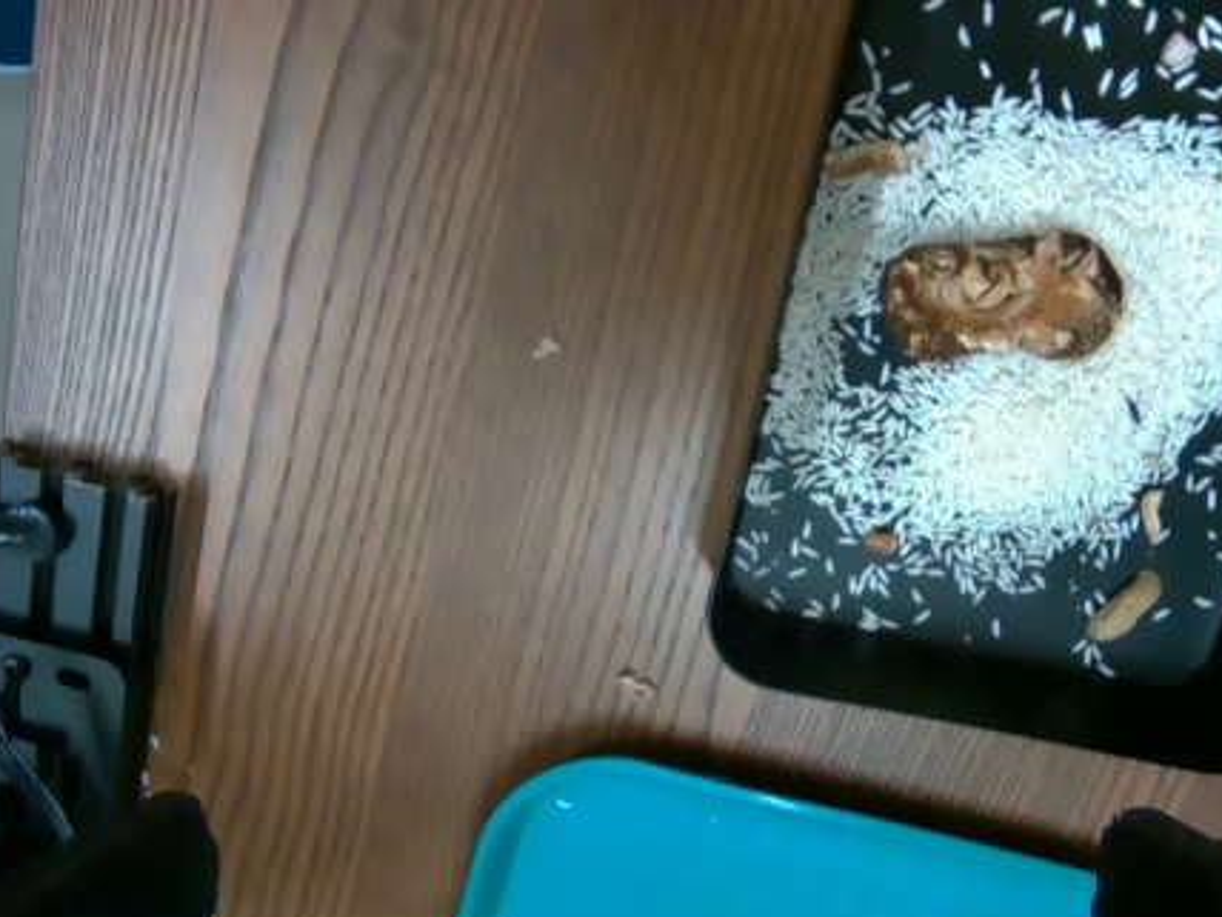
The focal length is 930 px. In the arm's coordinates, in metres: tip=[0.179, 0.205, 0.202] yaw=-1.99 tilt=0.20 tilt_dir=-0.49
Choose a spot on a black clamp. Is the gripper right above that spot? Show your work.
Black clamp: pixel (15, 612)
Going straight down, the gripper lands at: (649, 454)
Gap right in the picture ≈ -0.204 m
Gap up in the picture ≈ -0.051 m
Picture right, in the arm's axes = (cos(yaw), sin(yaw)) = (cos(-1.99), sin(-1.99)) = (-0.407, -0.913)
Picture up, in the arm's axes = (-sin(yaw), cos(yaw)) = (0.913, -0.407)
Move = gap right * picture right + gap up * picture up = -0.204 * (-0.407, -0.913) + (-0.051) * (0.913, -0.407) = (0.036, 0.207) m
Target = tip + move = (0.179, 0.205) + (0.036, 0.207) = (0.215, 0.412) m
Length of the move = sqrt(0.036^2 + 0.207^2) = 0.210 m
Lined up (within 0.02 m)? 0.210 >= 0.02, so no
